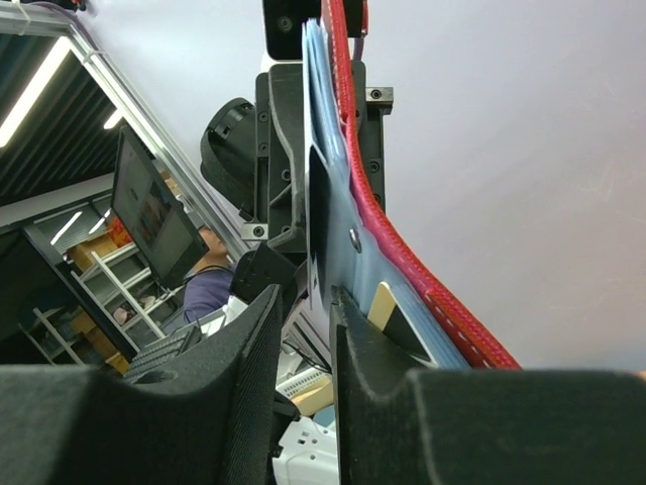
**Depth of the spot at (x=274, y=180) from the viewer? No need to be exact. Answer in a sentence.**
It's 9 inches away.

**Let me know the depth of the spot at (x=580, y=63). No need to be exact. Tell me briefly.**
Roughly 20 inches from the viewpoint.

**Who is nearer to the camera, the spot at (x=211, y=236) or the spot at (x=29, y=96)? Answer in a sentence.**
The spot at (x=211, y=236) sits closer.

